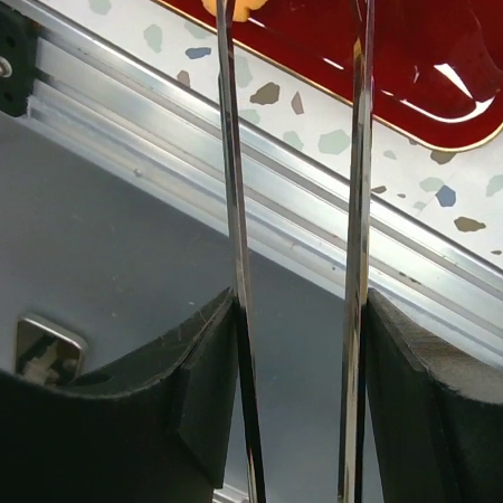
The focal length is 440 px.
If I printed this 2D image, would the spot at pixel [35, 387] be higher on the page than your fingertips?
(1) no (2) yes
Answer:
1
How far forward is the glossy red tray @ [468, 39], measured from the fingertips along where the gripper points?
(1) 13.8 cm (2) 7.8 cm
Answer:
1
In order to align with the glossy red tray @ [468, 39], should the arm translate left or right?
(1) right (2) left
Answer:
1
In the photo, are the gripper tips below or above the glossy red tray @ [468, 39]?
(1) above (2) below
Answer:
2
